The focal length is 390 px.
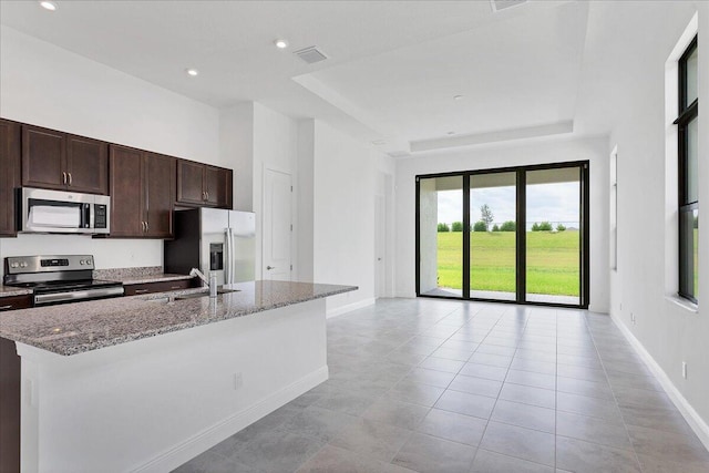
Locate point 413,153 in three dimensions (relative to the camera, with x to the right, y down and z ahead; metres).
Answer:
(1.23, -1.73, 8.16)

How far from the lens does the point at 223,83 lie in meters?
4.51

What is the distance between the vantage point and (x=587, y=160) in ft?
22.9

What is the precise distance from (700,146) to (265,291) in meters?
3.08

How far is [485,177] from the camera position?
7902 millimetres

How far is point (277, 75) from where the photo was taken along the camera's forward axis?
14.1ft

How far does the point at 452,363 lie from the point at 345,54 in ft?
10.6

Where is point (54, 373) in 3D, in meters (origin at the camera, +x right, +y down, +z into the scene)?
(-1.25, 0.57, 1.64)

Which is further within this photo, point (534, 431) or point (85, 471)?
point (534, 431)

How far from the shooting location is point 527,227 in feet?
24.7

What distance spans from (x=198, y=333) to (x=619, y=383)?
3.48 m

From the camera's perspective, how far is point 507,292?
304 inches

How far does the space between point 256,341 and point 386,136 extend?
498 cm

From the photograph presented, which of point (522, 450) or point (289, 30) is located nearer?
point (522, 450)

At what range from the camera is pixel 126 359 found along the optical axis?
6.36 ft

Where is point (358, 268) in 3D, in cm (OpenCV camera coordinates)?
(7, 58, 709)

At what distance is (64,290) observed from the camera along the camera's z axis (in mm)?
3227

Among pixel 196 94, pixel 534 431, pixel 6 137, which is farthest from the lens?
pixel 196 94

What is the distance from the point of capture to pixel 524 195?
298 inches

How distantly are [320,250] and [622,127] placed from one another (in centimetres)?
449

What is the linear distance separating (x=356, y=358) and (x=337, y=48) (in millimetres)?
3078

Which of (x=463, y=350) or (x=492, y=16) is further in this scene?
(x=463, y=350)

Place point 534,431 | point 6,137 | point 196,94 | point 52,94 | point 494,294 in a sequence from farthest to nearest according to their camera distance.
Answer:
point 494,294, point 196,94, point 52,94, point 6,137, point 534,431
